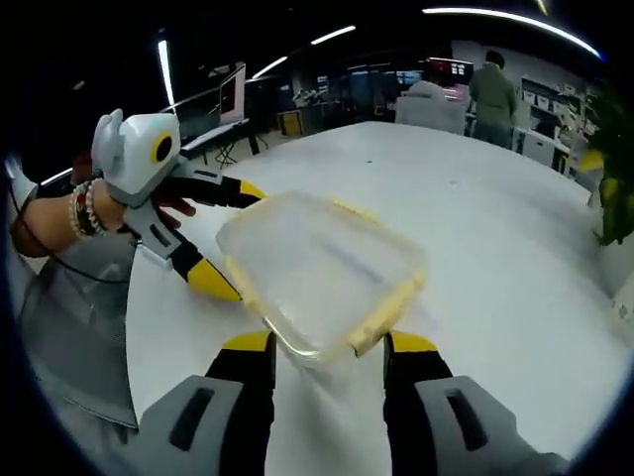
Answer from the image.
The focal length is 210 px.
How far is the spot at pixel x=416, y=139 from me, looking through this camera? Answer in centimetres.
Around 64.4cm.
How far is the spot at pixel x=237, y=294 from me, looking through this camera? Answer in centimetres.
Around 16.8cm.
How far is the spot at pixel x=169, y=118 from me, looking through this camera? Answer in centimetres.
Around 12.2cm.
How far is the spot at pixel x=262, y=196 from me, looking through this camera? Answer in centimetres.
Around 23.4cm.
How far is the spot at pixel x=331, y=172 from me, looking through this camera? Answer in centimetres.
Around 45.8cm.
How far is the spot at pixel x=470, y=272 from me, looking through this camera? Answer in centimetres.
Around 19.0cm.
